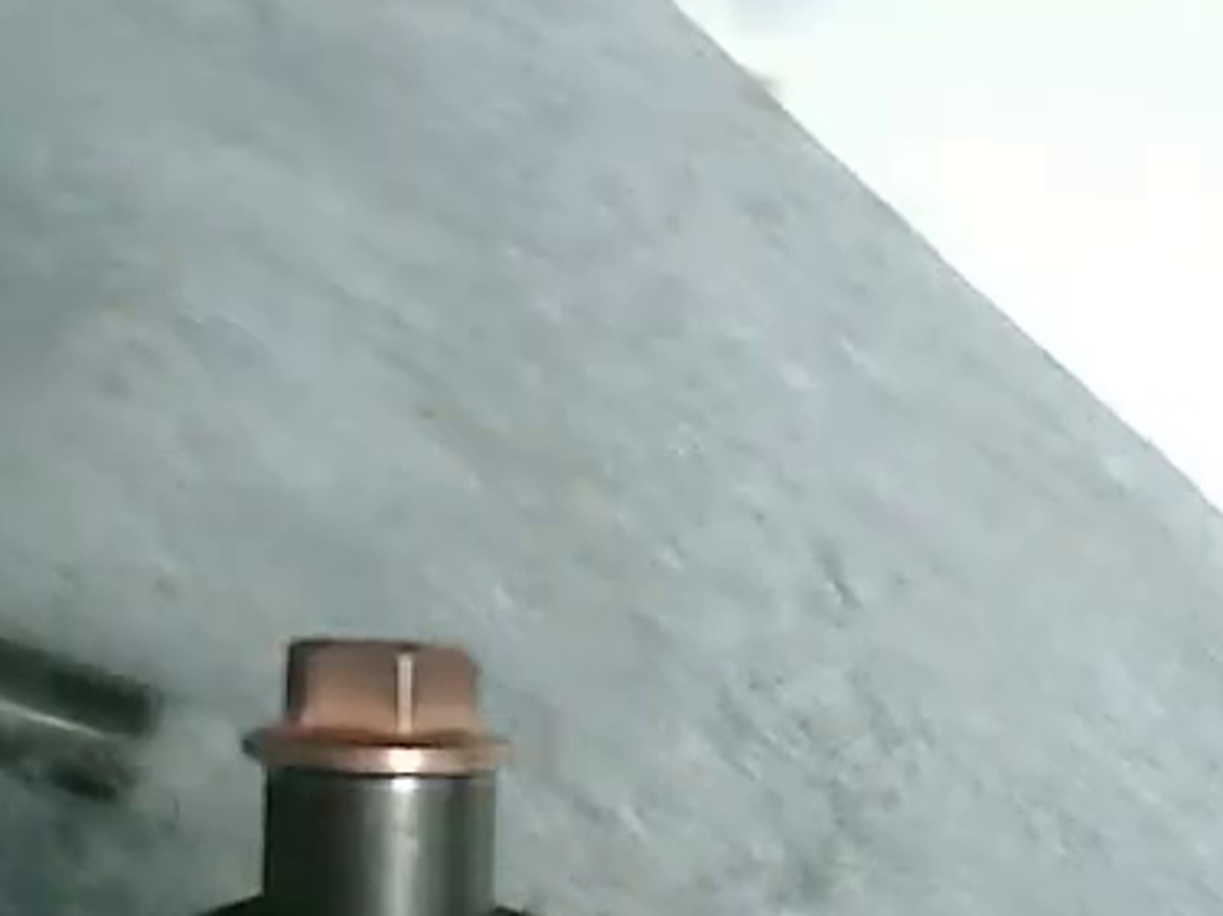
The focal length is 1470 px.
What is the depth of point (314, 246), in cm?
31.3
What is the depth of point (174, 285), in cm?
28.5
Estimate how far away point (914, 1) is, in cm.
43.6
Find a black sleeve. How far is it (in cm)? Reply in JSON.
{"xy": [376, 875], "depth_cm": 11.4}
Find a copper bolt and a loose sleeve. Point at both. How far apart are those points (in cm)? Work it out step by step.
Copper bolt: at (383, 699), depth ~ 11.8 cm
Loose sleeve: at (24, 712), depth ~ 19.9 cm
Offset across the image ~ 5.3 cm
Depth offset = 19.9 - 11.8 = 8.1 cm
Straight-line distance = sqrt(offset across the image**2 + depth offset**2) = sqrt(5.3**2 + 8.1**2) = 9.7 cm
